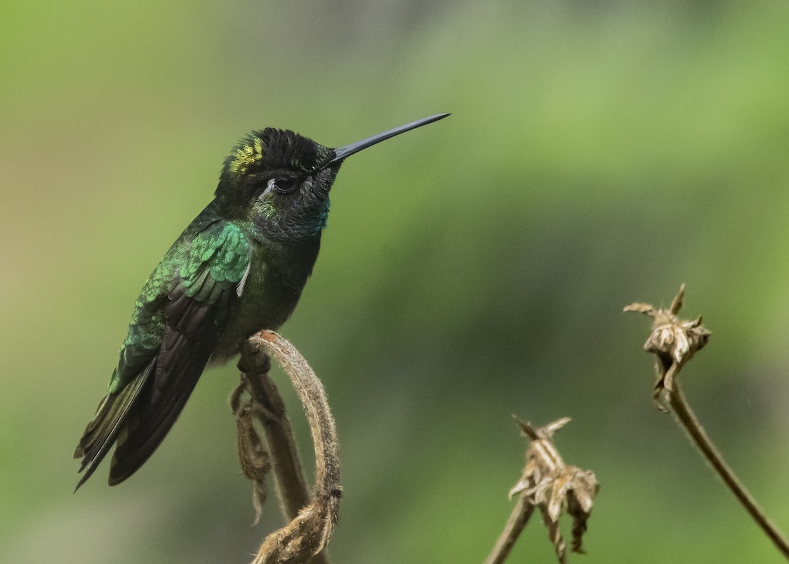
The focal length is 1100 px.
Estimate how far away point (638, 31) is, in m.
0.323
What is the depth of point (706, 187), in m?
0.317
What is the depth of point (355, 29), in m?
0.326
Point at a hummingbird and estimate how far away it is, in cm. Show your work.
Location: (219, 287)
Edge pixels: (77, 486), (437, 114)
Apparent size = √((437 − 77)² + (486 − 114)²) = 518 px
Physical size ≈ 12.7 cm
Distance = focal length × physical size ÷ apparent size = 1100 × 12.7 ÷ 518 = 27.0 cm
